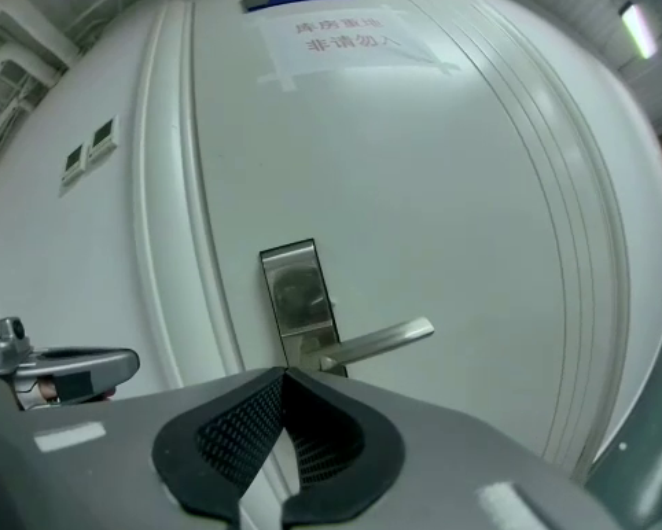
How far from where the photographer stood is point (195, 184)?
0.775 ft

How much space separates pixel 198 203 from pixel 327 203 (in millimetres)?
171

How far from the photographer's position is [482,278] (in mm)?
261

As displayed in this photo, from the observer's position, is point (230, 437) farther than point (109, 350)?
No

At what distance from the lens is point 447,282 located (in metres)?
0.256

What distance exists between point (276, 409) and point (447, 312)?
0.243 meters

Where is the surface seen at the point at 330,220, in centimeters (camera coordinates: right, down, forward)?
(0.0, -5.3, 24.8)

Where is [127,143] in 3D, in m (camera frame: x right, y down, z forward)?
(-0.347, -0.227, 0.229)

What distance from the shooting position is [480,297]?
0.259 m

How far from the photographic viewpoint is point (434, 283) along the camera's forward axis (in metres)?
0.254

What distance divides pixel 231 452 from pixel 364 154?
0.303 meters

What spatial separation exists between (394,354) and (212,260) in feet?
0.852

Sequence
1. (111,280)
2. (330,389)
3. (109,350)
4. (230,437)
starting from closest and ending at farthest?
(230,437), (330,389), (109,350), (111,280)

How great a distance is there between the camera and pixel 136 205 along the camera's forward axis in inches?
8.06

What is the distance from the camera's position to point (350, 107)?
259 millimetres

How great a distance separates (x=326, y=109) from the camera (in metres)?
0.256

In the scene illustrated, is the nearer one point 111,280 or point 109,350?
point 109,350

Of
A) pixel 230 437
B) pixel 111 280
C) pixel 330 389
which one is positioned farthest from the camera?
pixel 111 280

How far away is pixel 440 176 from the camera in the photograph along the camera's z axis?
263 millimetres

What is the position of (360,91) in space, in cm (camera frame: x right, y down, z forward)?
(5.4, -25.5, 26.1)

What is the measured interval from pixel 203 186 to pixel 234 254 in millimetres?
109

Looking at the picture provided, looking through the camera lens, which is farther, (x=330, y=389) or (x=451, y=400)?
(x=451, y=400)

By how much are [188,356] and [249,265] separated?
0.478 ft
